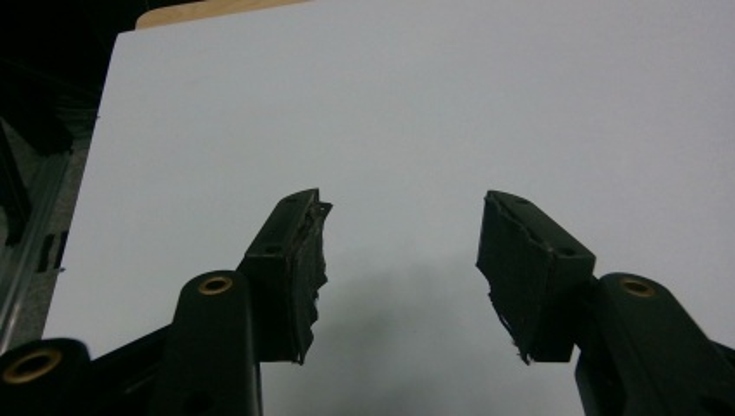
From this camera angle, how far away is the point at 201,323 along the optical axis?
0.201ft

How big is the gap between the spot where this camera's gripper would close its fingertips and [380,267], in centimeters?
6.5

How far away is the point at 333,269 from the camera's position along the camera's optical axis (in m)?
0.175

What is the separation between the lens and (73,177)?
1121 millimetres

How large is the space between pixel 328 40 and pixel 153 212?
19.6cm

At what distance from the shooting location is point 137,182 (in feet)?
0.709

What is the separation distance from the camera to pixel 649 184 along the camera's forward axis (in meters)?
0.200

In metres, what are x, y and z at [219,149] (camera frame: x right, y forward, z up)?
(-0.091, 0.231, 0.036)

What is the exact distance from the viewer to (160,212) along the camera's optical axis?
202mm

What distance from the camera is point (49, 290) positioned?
88.7 cm

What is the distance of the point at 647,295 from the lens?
6.7 cm

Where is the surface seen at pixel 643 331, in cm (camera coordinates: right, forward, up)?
(4.3, 5.9, -1.9)

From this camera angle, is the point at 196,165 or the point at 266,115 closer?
the point at 196,165

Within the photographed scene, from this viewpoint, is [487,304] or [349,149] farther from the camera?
[349,149]

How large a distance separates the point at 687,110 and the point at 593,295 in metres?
0.243

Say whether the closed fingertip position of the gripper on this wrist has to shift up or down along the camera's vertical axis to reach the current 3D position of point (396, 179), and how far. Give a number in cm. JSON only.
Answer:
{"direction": "up", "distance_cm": 2.4}

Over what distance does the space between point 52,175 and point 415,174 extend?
1338 millimetres

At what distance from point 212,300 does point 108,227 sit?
17.0 cm

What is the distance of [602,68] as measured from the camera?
270mm

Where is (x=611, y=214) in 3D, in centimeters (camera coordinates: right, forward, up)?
(12.3, 18.8, -0.3)

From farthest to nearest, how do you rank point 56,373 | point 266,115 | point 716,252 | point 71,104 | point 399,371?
1. point 71,104
2. point 266,115
3. point 716,252
4. point 399,371
5. point 56,373

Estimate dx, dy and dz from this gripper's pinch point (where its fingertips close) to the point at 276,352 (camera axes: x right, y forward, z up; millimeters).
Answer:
(-29, -34, -23)

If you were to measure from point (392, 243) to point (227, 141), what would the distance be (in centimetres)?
12.8

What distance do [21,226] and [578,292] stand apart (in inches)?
52.90

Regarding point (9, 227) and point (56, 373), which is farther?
point (9, 227)

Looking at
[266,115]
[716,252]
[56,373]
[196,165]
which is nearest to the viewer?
[56,373]

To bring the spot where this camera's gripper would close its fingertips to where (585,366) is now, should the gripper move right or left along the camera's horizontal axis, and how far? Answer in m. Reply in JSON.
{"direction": "right", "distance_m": 0.032}
